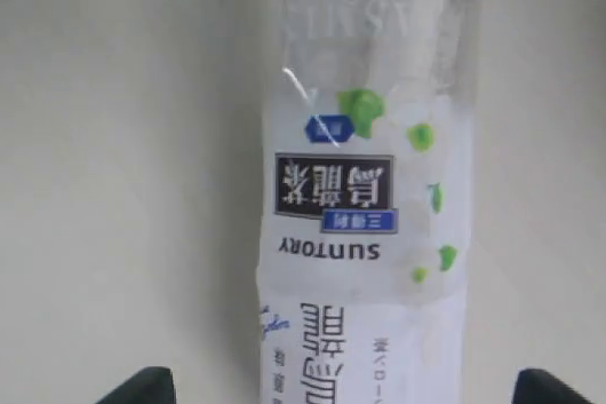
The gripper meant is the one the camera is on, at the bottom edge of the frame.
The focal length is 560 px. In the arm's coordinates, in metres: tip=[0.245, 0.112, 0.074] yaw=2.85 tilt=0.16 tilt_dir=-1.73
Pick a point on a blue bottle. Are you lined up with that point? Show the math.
Blue bottle: pixel (361, 310)
Going straight down, the gripper lands at: (340, 357)
Gap right in the image: about 0.006 m
Gap up in the image: about 0.012 m
Image right, in the arm's axes = (cos(yaw), sin(yaw)) = (cos(2.85), sin(2.85)) = (-0.958, 0.287)
Image up, in the arm's axes = (-sin(yaw), cos(yaw)) = (-0.287, -0.958)
Move = gap right * image right + gap up * image up = 0.006 * (-0.958, 0.287) + 0.012 * (-0.287, -0.958) = (-0.009, -0.010) m
Goal = tip + move = (0.245, 0.112) + (-0.009, -0.010) = (0.236, 0.102) m
Length of the move = sqrt((-0.009)^2 + (-0.010)^2) = 0.013 m
Lined up (within 0.02 m)? 0.013 < 0.02, so yes
